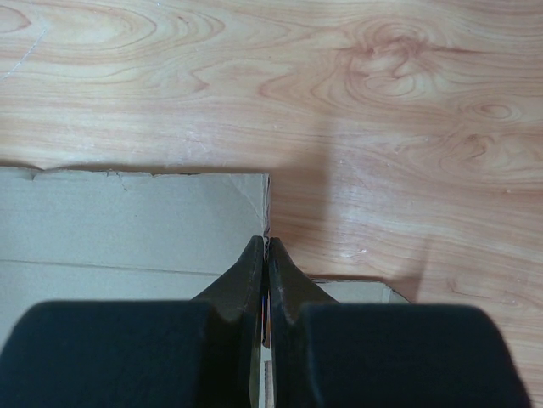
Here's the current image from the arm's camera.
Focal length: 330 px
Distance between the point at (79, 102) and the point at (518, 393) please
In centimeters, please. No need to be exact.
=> 19
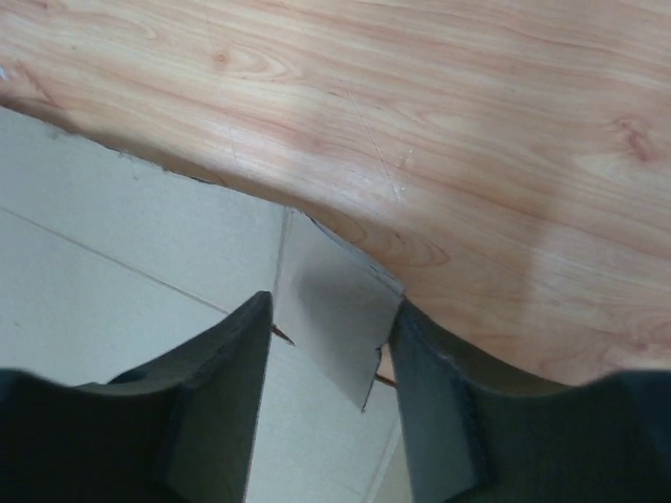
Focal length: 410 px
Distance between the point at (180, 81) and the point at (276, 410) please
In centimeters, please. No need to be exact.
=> 15
